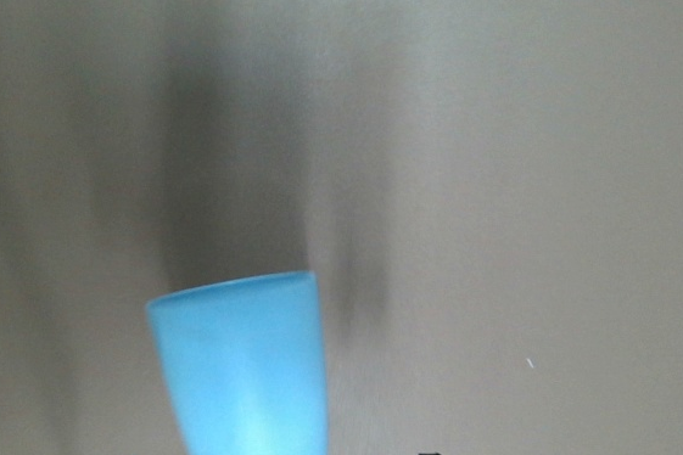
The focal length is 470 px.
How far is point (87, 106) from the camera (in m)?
0.227
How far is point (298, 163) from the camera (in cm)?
23.4
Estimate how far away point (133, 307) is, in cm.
23.4
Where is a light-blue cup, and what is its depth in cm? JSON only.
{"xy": [239, 343], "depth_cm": 16.6}
